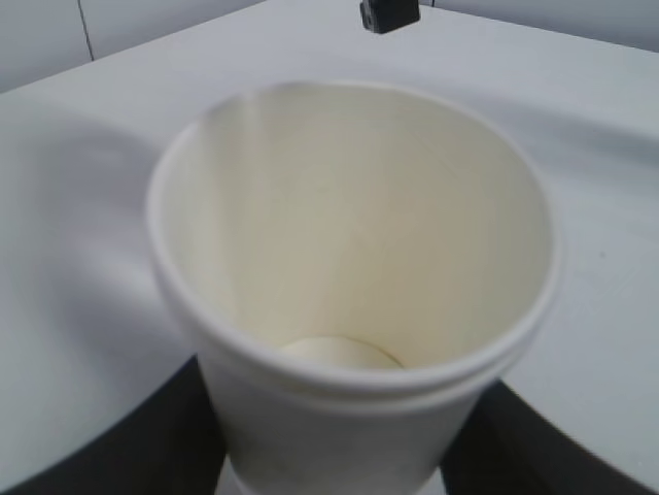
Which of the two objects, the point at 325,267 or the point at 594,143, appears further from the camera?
the point at 594,143

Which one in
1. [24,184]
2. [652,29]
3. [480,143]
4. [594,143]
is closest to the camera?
[480,143]

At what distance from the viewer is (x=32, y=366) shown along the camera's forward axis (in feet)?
0.64

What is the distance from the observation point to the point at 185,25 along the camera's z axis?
59.9 cm

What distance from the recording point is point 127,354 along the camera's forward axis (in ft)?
0.66

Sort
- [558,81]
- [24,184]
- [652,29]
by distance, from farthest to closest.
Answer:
[652,29] > [558,81] > [24,184]

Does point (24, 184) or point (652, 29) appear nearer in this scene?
point (24, 184)

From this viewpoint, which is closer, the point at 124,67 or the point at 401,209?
the point at 401,209

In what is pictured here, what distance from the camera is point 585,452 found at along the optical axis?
0.255ft

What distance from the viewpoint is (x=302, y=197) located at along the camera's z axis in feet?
0.38

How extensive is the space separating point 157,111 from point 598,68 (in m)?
0.45

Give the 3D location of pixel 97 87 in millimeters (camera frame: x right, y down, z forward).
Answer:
(-190, -117, 417)

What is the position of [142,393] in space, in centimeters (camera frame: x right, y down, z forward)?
(-6.9, 6.0, 18.8)

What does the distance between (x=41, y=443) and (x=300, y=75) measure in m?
0.38

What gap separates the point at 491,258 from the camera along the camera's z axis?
9.6 cm

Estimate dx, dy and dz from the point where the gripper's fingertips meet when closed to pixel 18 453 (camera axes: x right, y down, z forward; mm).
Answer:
(-104, 41, 46)

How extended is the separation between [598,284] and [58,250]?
0.878 feet

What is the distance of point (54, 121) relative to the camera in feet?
1.19

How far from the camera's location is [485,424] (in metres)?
0.09

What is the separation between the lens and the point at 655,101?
1.550 ft

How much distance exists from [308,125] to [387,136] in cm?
1.7

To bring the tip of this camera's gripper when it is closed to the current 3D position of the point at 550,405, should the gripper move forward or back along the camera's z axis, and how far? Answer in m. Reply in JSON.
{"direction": "forward", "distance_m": 0.075}

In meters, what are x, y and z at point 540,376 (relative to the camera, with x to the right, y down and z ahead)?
(0.085, 0.059, 0.206)

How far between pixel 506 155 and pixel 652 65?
60.3 centimetres

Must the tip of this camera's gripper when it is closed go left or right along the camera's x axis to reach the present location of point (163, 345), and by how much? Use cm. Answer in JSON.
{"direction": "left", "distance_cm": 7.0}

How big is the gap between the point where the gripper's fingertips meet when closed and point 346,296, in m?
0.02

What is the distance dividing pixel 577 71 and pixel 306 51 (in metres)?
0.28
